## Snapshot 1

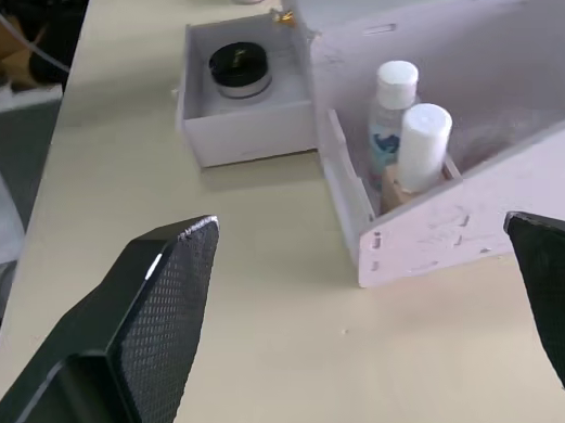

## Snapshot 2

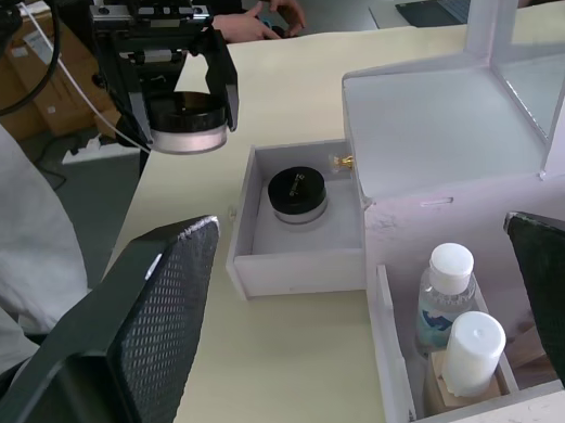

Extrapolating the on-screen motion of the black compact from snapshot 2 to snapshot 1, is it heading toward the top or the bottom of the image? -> the top
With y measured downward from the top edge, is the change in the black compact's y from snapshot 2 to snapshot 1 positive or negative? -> negative
